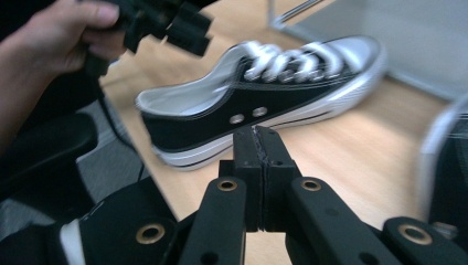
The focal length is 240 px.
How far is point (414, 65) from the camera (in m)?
0.269
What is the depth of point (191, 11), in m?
0.271
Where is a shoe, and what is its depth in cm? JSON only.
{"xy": [274, 88], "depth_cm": 20.8}
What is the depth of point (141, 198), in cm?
31.2
